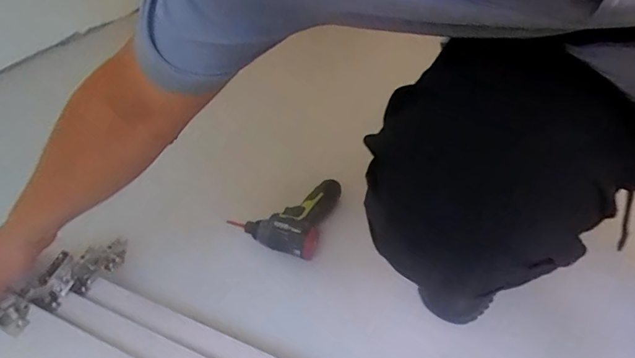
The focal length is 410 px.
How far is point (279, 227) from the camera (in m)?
0.72
